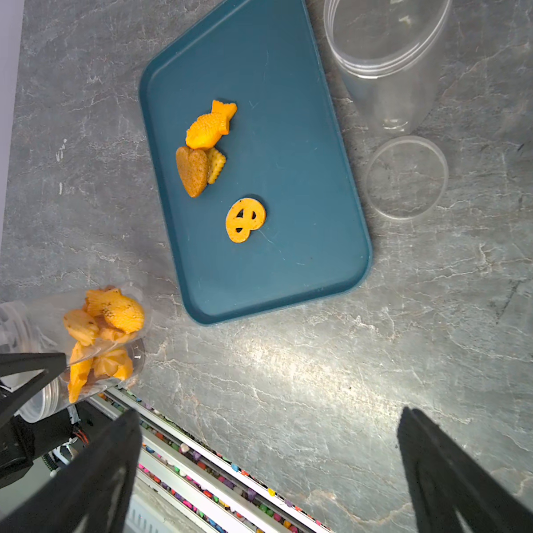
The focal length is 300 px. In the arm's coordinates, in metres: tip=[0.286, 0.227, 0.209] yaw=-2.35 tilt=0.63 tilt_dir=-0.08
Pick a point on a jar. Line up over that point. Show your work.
Jar: at (387, 67)
Spot straight below the gripper: (363, 320)
Offset right in the picture ≈ 0.028 m
Offset up in the picture ≈ 0.147 m
Picture right, in the arm's axes = (cos(yaw), sin(yaw)) = (cos(-2.35), sin(-2.35)) = (-0.703, -0.711)
Picture up, in the arm's axes = (-sin(yaw), cos(yaw)) = (0.711, -0.703)
Move = offset right * picture right + offset up * picture up = 0.028 * (-0.703, -0.711) + 0.147 * (0.711, -0.703) = (0.085, -0.123) m
Goal = tip + move = (0.286, 0.227) + (0.085, -0.123) = (0.371, 0.104) m
Distance to move = sqrt(0.085^2 + (-0.123)^2) = 0.150 m
Lined up to begin with (within 0.02 m)? 0.150 >= 0.02, so no
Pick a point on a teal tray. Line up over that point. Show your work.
Teal tray: at (244, 58)
Spot straight below the gripper: (363, 320)
Offset right in the picture ≈ -0.123 m
Offset up in the picture ≈ 0.251 m
Picture right, in the arm's axes = (cos(yaw), sin(yaw)) = (cos(-2.35), sin(-2.35)) = (-0.703, -0.711)
Picture up, in the arm's axes = (-sin(yaw), cos(yaw)) = (0.711, -0.703)
Move = offset right * picture right + offset up * picture up = -0.123 * (-0.703, -0.711) + 0.251 * (0.711, -0.703) = (0.265, -0.089) m
Goal = tip + move = (0.286, 0.227) + (0.265, -0.089) = (0.551, 0.138) m
Distance to move = sqrt(0.265^2 + (-0.089)^2) = 0.280 m
Lined up to begin with (within 0.02 m)? 0.280 >= 0.02, so no
